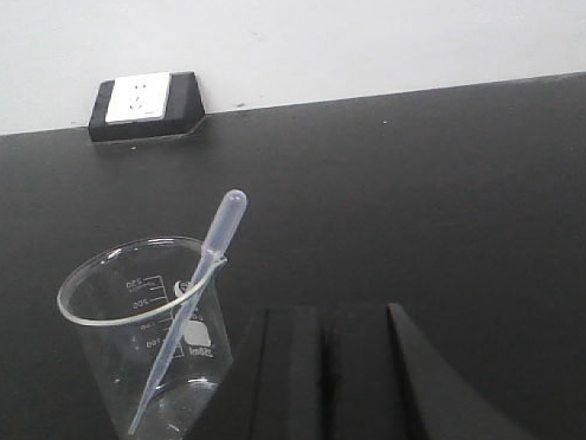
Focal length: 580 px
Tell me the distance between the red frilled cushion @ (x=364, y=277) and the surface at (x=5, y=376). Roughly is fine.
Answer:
This image doesn't seem to have a red frilled cushion in it.
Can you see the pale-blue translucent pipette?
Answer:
Yes.
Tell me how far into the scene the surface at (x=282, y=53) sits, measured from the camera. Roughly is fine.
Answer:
Close to 823mm.
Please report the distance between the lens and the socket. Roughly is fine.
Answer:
Roughly 822mm from the viewpoint.
